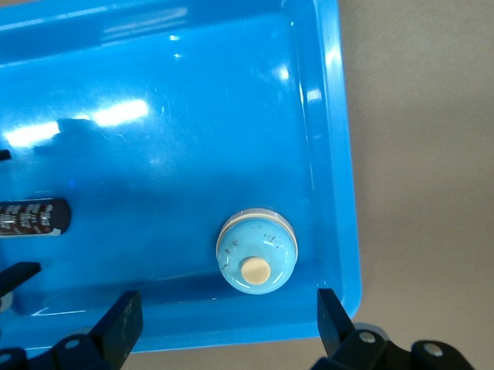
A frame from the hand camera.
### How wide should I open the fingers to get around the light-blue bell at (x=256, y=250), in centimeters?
About 6.1 centimeters across.

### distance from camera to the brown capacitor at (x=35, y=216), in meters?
0.217 meters from the camera.

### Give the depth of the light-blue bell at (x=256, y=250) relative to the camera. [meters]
It's roughly 0.208 meters from the lens.

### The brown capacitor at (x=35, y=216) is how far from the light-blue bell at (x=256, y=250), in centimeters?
Looks like 16.4 centimeters.

